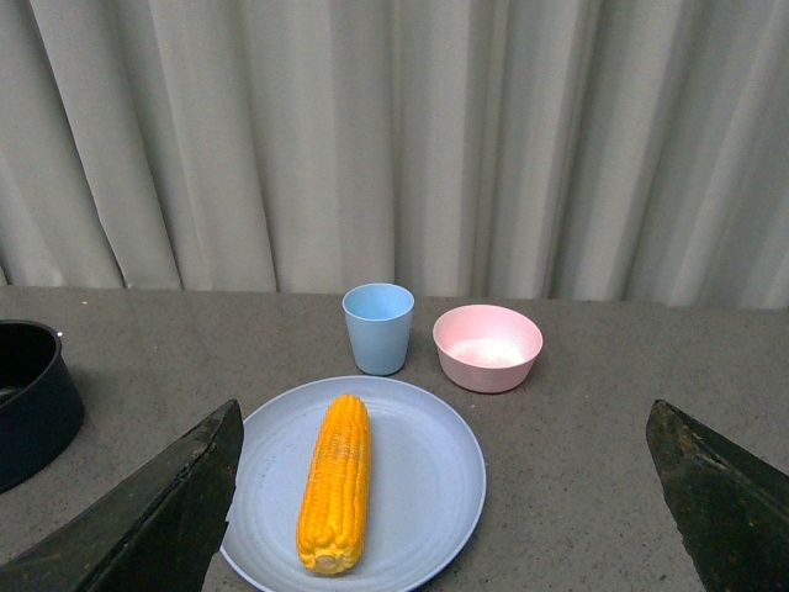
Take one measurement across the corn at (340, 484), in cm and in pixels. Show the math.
True span ≈ 4.6 cm
Endpoints: (307, 481), (367, 488)
Span in the image = √((367 − 307)² + (488 − 481)²) = 60 px
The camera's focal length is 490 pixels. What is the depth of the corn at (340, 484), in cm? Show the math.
Depth = focal length × true span ÷ span in the image = 490 × 4.6 ÷ 60 = 37.6 cm
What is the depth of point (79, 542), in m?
0.063
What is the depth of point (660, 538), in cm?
38.0
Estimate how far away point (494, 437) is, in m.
0.474
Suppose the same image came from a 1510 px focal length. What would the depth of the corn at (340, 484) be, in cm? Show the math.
Depth = focal length × true span ÷ span in the image = 1510 × 4.6 ÷ 60 = 115.8 cm
